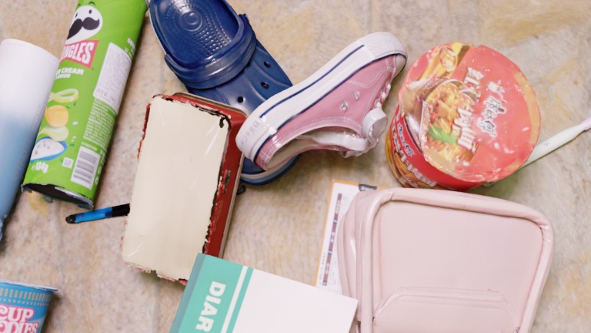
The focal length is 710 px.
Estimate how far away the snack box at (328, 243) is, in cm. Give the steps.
Opposite edges: (361, 183), (318, 287)
Actual size parallel to the image plane ≈ 11.4 cm
Apparent size = √((361 - 318)² + (287 - 183)²) = 113 px
Depth = focal length × actual size / apparent size = 710 × 11.4 / 113 = 71.6 cm
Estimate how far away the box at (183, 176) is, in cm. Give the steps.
Opposite edges: (201, 97), (163, 279)
Actual size parallel to the image plane ≈ 17.5 cm
Apparent size = √((201 - 163)² + (279 - 97)²) = 186 px
Depth = focal length × actual size / apparent size = 710 × 17.5 / 186 = 66.8 cm
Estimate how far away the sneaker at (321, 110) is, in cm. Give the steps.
Opposite edges: (243, 155), (405, 48)
Actual size parallel to the image plane ≈ 18.9 cm
Apparent size = √((405 - 243)² + (155 - 48)²) = 194 px
Depth = focal length × actual size / apparent size = 710 × 18.9 / 194 = 69.2 cm
